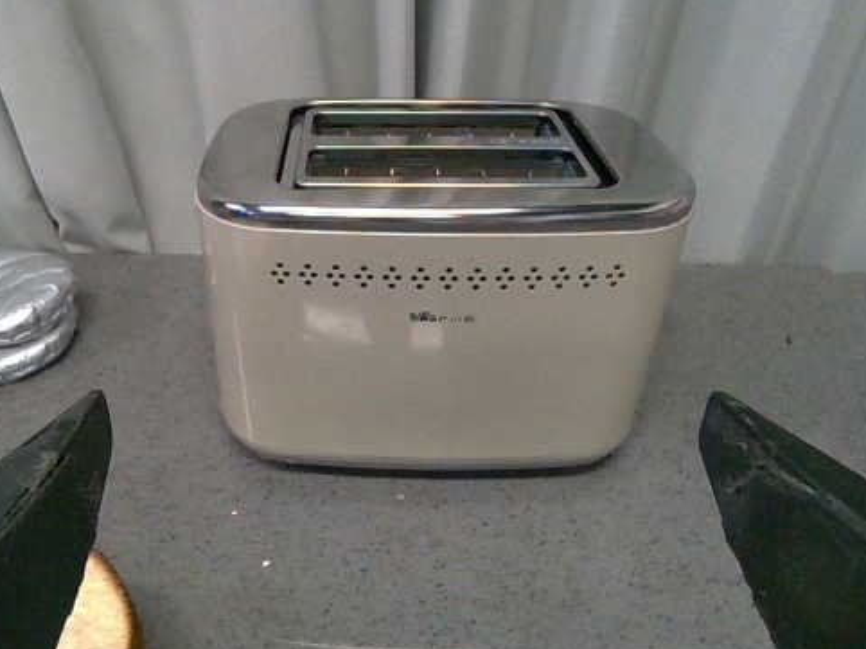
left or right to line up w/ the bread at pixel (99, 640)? Left
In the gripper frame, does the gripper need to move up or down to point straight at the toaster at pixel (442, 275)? Down
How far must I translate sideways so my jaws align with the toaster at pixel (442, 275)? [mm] 43 mm right
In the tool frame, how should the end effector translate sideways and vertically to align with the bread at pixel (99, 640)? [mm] 110 mm left; 231 mm down
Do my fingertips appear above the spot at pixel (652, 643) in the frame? Yes
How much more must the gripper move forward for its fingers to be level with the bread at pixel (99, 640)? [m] 0.105 m
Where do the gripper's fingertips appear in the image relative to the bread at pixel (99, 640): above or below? Above
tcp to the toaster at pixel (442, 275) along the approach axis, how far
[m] 0.210 m
